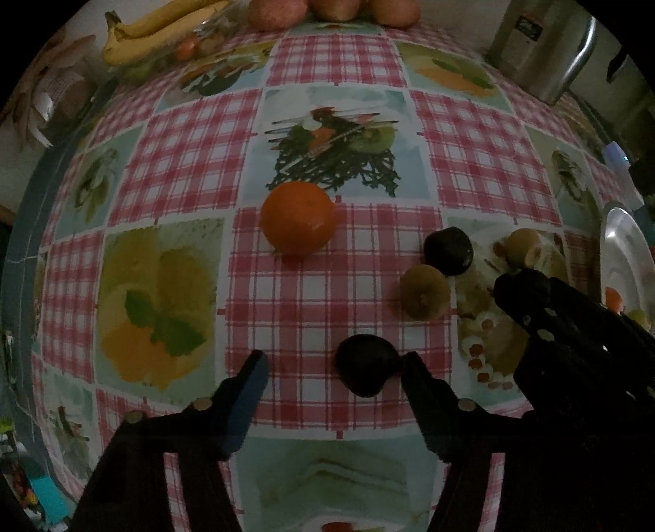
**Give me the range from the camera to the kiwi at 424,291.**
Somewhere near 109 mm.

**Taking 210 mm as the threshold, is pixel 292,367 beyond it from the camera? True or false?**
false

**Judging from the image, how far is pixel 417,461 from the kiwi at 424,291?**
Best guess: 98 mm.

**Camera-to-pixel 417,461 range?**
It's about 113 mm away.

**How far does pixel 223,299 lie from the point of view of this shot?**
Approximately 131 mm.

